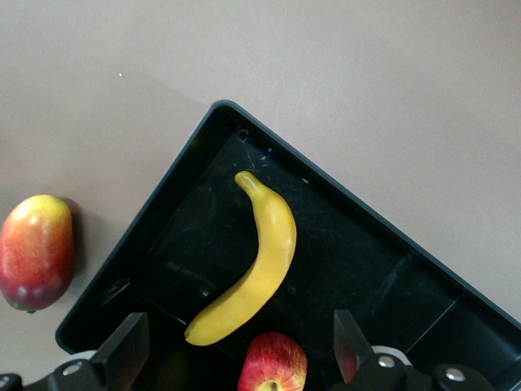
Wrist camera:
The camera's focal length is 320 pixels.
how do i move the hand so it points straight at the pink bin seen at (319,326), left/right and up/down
not in frame
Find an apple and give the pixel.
(272,364)
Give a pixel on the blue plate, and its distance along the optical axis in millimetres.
not in view
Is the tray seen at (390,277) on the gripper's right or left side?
right
